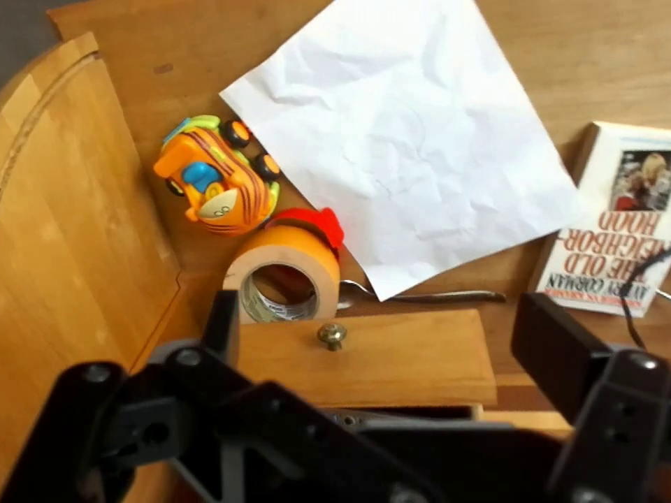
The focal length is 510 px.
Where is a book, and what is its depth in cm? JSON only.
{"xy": [623, 216], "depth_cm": 46.1}
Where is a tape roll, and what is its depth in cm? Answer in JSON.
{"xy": [288, 254], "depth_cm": 49.7}
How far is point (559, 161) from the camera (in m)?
0.45
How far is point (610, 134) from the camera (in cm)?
42.9
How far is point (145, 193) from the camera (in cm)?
54.6
